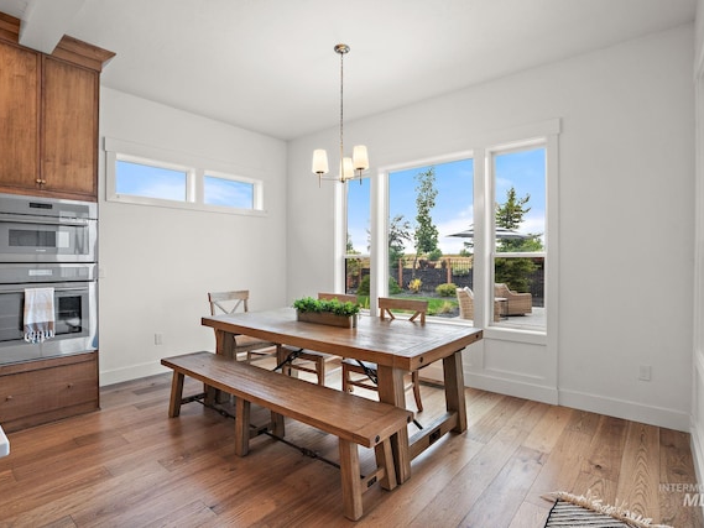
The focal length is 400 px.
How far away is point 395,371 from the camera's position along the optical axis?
2.31 metres

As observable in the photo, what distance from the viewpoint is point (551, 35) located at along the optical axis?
302 centimetres

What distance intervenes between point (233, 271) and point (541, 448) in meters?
3.81

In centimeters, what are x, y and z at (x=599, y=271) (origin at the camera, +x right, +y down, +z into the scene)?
(200, 6, 324)

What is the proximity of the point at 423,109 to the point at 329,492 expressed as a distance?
365 centimetres

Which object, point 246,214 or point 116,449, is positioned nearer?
point 116,449

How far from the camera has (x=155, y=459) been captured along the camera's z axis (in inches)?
99.1

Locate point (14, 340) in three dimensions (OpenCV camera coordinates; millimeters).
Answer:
(-2428, 552, 2888)

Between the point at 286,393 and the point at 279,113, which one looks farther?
the point at 279,113

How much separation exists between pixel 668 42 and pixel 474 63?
4.49 feet

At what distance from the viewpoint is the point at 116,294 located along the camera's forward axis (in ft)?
13.2

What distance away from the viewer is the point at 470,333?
2803 millimetres

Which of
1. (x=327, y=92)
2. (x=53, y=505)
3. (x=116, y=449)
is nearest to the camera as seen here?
(x=53, y=505)

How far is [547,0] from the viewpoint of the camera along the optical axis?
8.61ft

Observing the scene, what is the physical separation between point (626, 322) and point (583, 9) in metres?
2.29

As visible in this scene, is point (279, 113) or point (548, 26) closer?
point (548, 26)

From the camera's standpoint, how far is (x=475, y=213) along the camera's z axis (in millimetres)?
3893

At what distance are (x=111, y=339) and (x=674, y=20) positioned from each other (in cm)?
540

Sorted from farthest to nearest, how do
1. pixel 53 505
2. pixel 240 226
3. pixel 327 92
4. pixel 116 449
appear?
1. pixel 240 226
2. pixel 327 92
3. pixel 116 449
4. pixel 53 505

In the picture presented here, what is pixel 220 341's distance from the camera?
3.49m

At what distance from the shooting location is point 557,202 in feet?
11.3

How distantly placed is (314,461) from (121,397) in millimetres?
2123

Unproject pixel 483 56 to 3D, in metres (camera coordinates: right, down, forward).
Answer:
(1.09, -1.72, 3.32)
